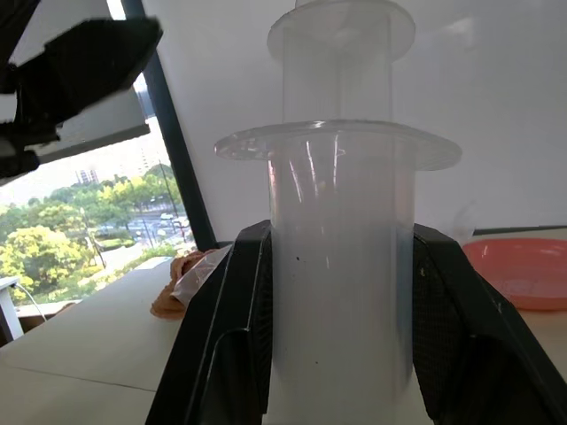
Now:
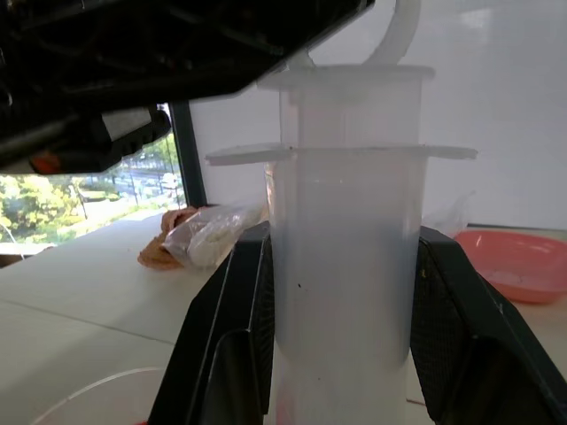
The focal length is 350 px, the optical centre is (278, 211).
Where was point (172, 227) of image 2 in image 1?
[180, 275]
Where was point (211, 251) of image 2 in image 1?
hidden
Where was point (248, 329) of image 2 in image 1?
on the gripper
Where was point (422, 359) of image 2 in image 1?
on the gripper
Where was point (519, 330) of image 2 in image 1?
on the gripper
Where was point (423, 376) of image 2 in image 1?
on the gripper
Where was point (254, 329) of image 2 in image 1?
on the gripper
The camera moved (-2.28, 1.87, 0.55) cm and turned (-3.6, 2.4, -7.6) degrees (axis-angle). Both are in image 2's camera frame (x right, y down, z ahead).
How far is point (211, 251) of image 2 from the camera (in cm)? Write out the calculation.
Match in image 1: hidden, so can't triangulate
Depth by eye ≈ 48.9 cm
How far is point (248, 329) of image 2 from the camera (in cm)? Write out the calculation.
Match in image 1: it moves with the camera, so can't triangulate
Depth by eye ≈ 6.0 cm
